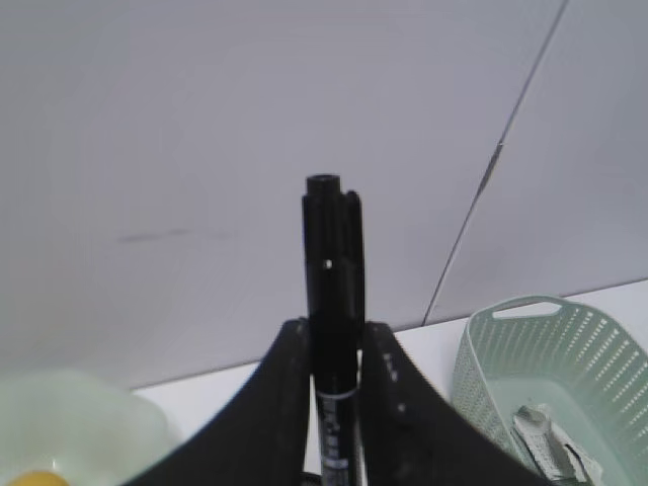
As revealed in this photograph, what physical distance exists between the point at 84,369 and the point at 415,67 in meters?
0.33

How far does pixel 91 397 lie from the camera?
1.189ft

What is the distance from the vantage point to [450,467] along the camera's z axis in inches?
2.52

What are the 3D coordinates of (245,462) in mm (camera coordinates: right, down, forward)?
(-10, 31, 65)

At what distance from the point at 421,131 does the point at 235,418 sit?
0.30 m

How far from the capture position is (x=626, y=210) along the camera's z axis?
51.1 centimetres

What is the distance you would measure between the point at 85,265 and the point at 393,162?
222mm

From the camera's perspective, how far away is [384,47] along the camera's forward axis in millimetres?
300

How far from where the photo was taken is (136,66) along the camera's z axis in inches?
10.30

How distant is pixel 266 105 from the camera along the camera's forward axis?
30.0cm

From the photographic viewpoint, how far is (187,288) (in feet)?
1.23

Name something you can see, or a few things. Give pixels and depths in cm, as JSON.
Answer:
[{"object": "black pen", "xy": [332, 262], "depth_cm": 10.7}]

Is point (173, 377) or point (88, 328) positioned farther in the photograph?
point (173, 377)

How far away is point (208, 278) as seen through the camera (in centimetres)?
37.6

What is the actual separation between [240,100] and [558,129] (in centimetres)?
25.7

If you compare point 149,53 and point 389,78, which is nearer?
point 149,53

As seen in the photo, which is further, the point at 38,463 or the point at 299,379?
the point at 38,463

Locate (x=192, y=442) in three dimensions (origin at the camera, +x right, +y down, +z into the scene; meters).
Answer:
(-0.019, 0.031, 0.071)
